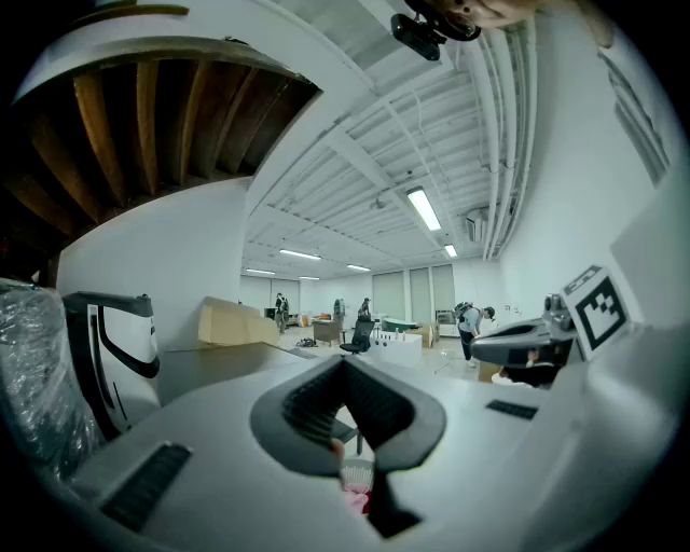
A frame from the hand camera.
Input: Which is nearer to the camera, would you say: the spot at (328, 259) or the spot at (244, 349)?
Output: spot at (244, 349)
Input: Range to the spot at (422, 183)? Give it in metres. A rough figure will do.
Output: 1.8
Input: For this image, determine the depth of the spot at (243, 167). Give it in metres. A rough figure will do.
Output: 1.4
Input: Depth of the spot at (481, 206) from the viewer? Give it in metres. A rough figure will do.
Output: 2.1
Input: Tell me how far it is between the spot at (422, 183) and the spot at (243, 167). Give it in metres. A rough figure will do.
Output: 2.2
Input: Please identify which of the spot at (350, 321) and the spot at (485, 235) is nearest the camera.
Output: spot at (485, 235)
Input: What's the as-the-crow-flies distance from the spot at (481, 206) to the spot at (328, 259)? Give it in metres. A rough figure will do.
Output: 3.9
